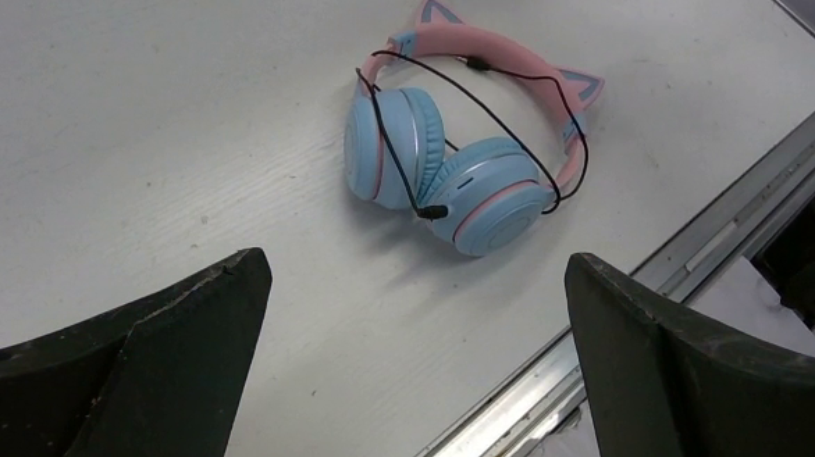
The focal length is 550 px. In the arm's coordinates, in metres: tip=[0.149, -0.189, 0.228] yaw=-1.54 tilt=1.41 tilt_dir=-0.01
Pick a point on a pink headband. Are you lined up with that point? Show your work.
Pink headband: at (440, 34)
Where the gripper would land if lowered vertically: (340, 399)
Offset right in the image ≈ 0.055 m
Offset up in the image ≈ 0.292 m
Image right, in the arm's axes = (cos(yaw), sin(yaw)) = (cos(-1.54), sin(-1.54)) = (0.031, -1.000)
Image up, in the arm's axes = (-sin(yaw), cos(yaw)) = (1.000, 0.031)
Move = offset right * image right + offset up * image up = 0.055 * (0.031, -1.000) + 0.292 * (1.000, 0.031) = (0.294, -0.046) m
Goal = tip + move = (0.149, -0.189) + (0.294, -0.046) = (0.443, -0.235) m
Length of the move = sqrt(0.294^2 + (-0.046)^2) = 0.298 m
Lined up (within 0.02 m)? 0.298 >= 0.02, so no
